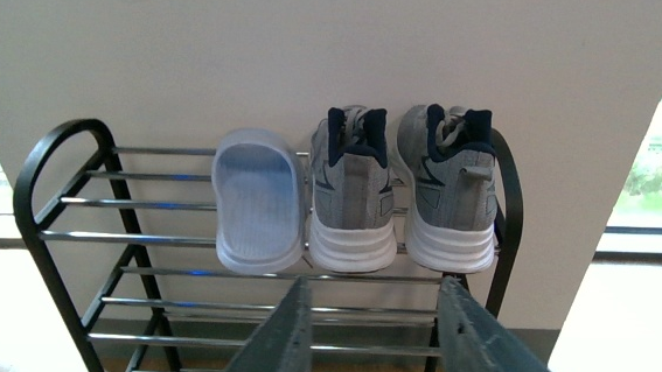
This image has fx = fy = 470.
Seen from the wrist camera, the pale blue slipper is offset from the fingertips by 9.0 centimeters left.
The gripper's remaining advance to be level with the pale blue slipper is 33.1 centimeters.
